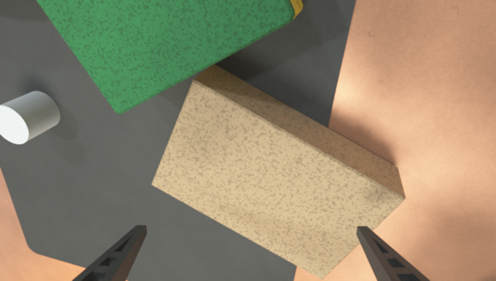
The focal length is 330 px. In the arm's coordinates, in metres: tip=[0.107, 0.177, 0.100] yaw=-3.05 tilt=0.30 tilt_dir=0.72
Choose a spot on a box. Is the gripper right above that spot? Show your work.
Box: pixel (274, 173)
Where the gripper would land: (264, 191)
Offset right in the picture ~ 0.004 m
Offset up in the picture ~ 0.012 m
Picture right, in the arm's axes = (cos(yaw), sin(yaw)) = (cos(-3.05), sin(-3.05)) = (-0.996, -0.091)
Picture up, in the arm's axes = (-sin(yaw), cos(yaw)) = (0.091, -0.996)
Move = offset right * picture right + offset up * picture up = 0.004 * (-0.996, -0.091) + 0.012 * (0.091, -0.996) = (-0.003, -0.012) m
Target = tip + move = (0.107, 0.177) + (-0.003, -0.012) = (0.104, 0.165) m
Length of the move = sqrt((-0.003)**2 + (-0.012)**2) = 0.012 m
Lined up (within 0.02 m)? 0.012 < 0.02, so yes
